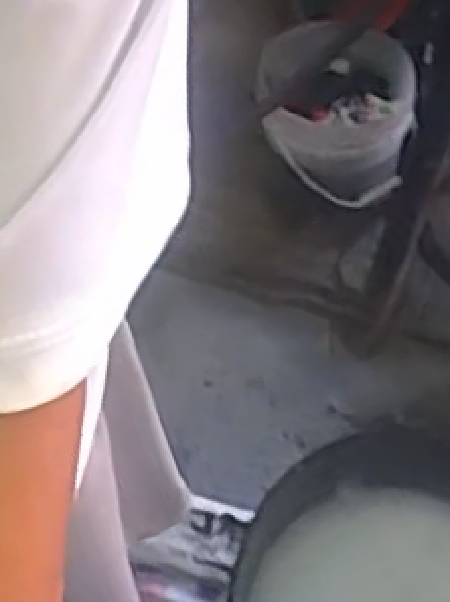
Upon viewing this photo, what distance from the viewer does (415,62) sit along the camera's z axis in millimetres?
2097

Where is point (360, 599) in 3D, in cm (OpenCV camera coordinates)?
(11.7, 25.6, 98.0)

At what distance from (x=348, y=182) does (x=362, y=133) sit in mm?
101

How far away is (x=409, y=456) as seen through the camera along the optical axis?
39.94 inches

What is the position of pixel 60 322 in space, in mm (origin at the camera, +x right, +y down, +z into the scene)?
(-37, 5, 257)

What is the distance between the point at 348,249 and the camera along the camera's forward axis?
2175mm

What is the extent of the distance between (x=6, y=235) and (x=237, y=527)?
111.1 centimetres

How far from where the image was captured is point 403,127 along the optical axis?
208.4 centimetres

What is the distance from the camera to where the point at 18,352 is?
253mm

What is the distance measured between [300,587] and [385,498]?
0.351 ft

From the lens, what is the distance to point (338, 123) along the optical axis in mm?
2188

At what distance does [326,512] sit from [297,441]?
1.071m

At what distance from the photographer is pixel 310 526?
1003 mm

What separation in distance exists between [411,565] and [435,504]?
57mm

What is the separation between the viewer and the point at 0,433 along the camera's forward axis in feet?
0.856

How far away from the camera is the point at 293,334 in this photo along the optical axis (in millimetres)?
2198

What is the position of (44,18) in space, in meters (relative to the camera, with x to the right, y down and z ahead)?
(-0.035, -0.054, 0.216)
